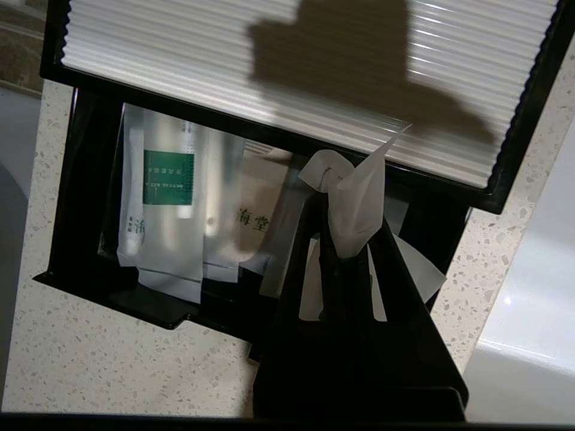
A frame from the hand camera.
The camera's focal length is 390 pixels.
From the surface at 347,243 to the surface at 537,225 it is 325 mm.
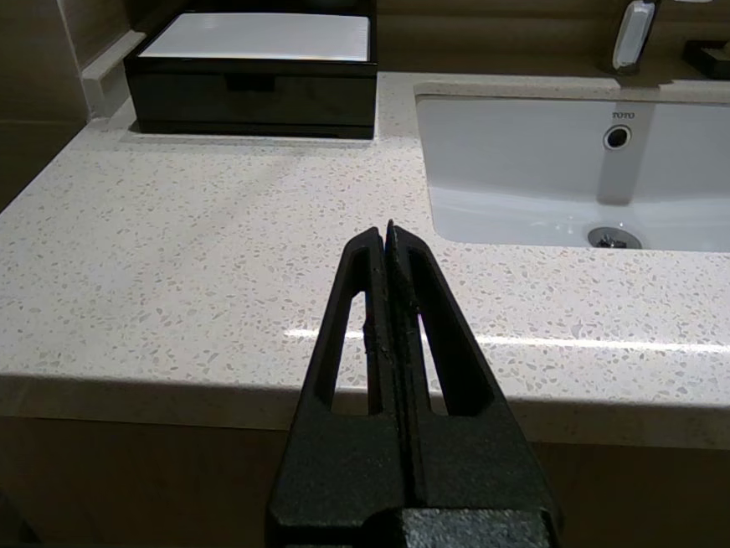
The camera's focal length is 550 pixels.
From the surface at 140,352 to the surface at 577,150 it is 559 mm.
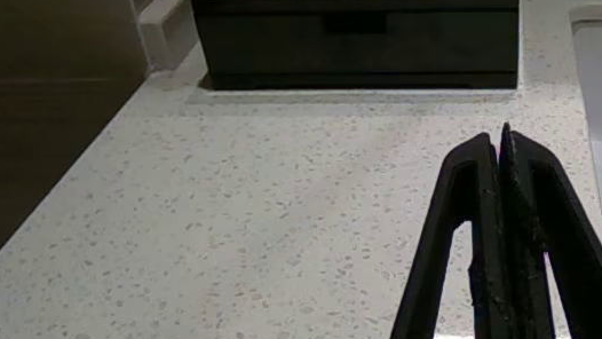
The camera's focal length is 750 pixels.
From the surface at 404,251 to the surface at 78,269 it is 169 mm.
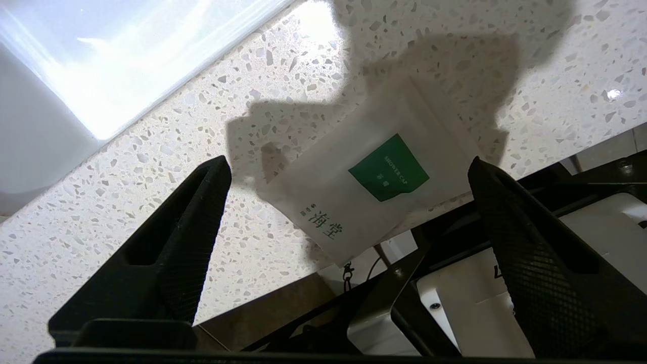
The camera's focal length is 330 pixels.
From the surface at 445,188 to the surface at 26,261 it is 268 mm.
